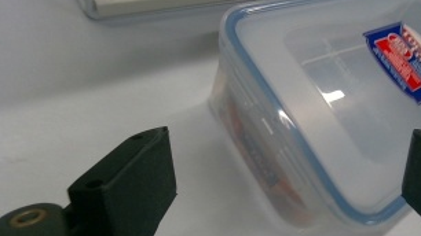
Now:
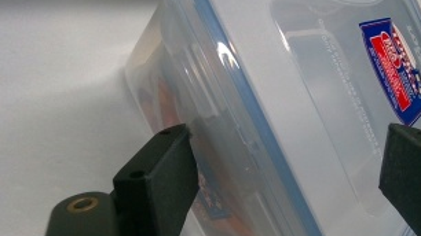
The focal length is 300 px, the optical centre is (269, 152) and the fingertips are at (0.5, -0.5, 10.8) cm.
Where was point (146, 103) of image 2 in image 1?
[223, 117]
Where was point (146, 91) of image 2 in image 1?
[222, 108]
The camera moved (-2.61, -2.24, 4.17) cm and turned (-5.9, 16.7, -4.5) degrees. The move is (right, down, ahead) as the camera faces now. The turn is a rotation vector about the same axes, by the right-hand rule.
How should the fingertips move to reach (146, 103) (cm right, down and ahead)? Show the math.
Same point in image 1: (223, 117)
Lens distortion: small
Corrected for the turn = (223, 117) rotated by (5.9, -16.7, 4.5) degrees = (129, 73)
Shift in y = 73 - 103 = -30 px
Pixels from centre = 73 - 152 = -79 px
Depth = (focal length * move down - pixels from centre * move ahead) / shift = (300 * (-2.24) - (-79) * 4.17) / (-30) = (-672 - (-329.43)) / (-30) = -342.57 / (-30) = 11.4 cm
Right of the camera = (x - centre x) * depth / focal length = (146 - 269) * 11.4 / 300 = -4.7 cm
Down from the camera = (y - centre y) * depth / focal length = (103 - 152) * 11.4 / 300 = -1.9 cm
Offset = (right, down, depth) - fingertips = (-4.7, -1.9, 11.4) - (0.5, -0.5, 10.8) = (-5.2, -1.4, 0.6) cm
Would the fingertips close on that exact spot? no
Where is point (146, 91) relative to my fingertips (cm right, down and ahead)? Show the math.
Same point in image 1: (222, 108)
Lens distortion: small
Corrected for the turn = (222, 108) rotated by (5.9, -16.7, 4.5) degrees = (129, 62)
Shift in y = 62 - 91 = -29 px
Pixels from centre = 62 - 152 = -90 px
Depth = (focal length * move down - pixels from centre * move ahead) / shift = (300 * (-2.24) - (-90) * 4.17) / (-29) = (-672 - (-375.3)) / (-29) = -296.7 / (-29) = 10.2 cm
Right of the camera = (x - centre x) * depth / focal length = (146 - 269) * 10.2 / 300 = -4.2 cm
Down from the camera = (y - centre y) * depth / focal length = (91 - 152) * 10.2 / 300 = -2.1 cm
Offset = (right, down, depth) - fingertips = (-4.2, -2.1, 10.2) - (0.5, -0.5, 10.8) = (-4.7, -1.6, -0.6) cm
Would the fingertips close on that exact spot? maybe
